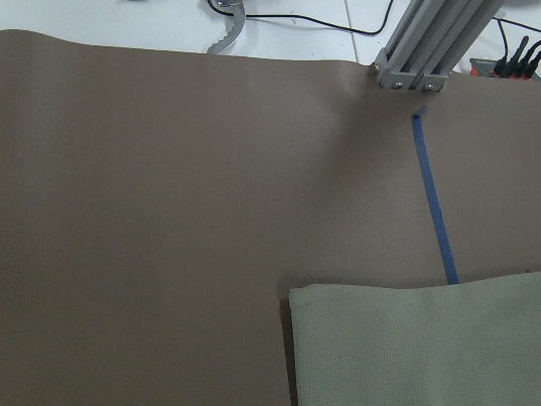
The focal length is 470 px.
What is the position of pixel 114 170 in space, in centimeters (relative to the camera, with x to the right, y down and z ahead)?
(-12.1, -2.5, 36.5)

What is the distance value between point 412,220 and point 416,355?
112 mm

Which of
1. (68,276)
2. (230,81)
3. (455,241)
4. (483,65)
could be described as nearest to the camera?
(68,276)

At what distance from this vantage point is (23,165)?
353mm

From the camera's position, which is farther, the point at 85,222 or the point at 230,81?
the point at 230,81

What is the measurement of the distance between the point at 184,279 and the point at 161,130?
128 millimetres

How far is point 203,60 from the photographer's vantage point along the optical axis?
0.428 m

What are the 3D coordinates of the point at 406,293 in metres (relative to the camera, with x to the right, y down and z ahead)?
(0.105, 0.070, 0.361)

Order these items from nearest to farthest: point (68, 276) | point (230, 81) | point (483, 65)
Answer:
1. point (68, 276)
2. point (230, 81)
3. point (483, 65)

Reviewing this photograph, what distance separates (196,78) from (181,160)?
8.6 cm

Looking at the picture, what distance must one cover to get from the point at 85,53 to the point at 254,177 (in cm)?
18.3

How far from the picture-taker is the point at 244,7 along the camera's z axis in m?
0.586

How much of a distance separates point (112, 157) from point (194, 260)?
106 mm

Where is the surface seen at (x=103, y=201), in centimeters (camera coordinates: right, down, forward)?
(-12.5, -0.1, 35.3)

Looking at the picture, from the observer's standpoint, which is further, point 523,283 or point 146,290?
point 523,283

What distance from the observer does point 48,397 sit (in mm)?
292

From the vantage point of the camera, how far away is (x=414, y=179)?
1.360ft

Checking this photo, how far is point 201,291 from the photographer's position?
13.26 inches

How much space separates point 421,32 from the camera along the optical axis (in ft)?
1.279

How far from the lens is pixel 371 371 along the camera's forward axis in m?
0.331

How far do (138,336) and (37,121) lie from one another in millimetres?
189

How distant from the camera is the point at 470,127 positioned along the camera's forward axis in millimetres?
454

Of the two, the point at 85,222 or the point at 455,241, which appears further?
the point at 455,241
